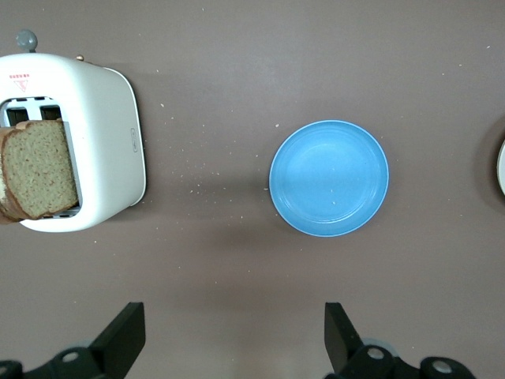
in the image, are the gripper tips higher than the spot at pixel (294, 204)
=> no
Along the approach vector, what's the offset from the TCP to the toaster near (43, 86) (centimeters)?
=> 20 cm
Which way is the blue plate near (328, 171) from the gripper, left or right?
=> right
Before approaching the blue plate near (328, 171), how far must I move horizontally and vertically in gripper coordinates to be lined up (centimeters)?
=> right: 14 cm, up: 7 cm
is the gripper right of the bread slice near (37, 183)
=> yes
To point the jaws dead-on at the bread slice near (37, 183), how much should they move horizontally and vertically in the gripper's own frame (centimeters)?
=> left: 23 cm, up: 6 cm
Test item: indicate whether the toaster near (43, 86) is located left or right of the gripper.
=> left
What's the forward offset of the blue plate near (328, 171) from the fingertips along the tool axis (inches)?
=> 14 in
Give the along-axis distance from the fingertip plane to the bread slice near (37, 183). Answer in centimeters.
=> 18 cm
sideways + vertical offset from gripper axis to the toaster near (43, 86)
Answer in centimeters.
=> left: 24 cm, up: 17 cm
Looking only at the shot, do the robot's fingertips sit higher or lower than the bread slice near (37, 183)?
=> lower
